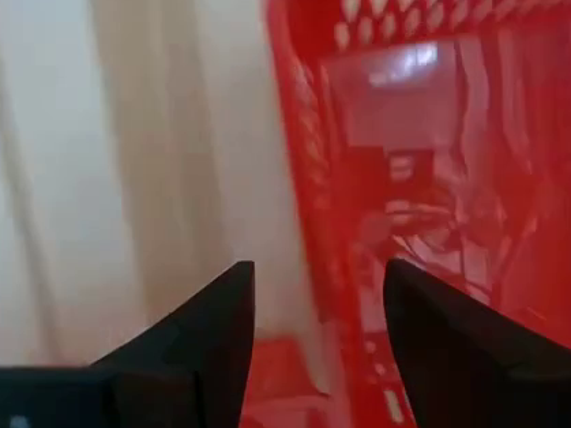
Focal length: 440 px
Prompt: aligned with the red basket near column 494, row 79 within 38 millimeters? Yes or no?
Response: No

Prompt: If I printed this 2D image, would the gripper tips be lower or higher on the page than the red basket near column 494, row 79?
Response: Lower

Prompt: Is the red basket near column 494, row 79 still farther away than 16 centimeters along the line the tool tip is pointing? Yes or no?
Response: No

